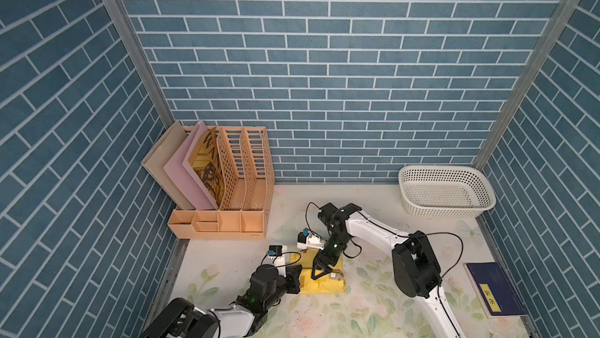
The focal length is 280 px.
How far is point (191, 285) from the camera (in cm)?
93.6
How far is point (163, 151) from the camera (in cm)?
92.4
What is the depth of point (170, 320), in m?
0.466
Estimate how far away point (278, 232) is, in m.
1.073
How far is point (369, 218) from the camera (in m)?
0.727
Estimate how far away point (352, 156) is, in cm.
116.2
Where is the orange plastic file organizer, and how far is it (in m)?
(246, 209), 1.088 m
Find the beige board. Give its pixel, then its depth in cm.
(155, 162), 88.3 cm
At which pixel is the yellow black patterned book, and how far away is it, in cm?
(206, 159), 100.6 cm
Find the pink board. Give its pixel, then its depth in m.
(181, 169), 0.872 m
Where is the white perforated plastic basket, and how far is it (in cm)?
(427, 192), 120.0 cm
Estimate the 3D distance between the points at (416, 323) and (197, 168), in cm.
85.4
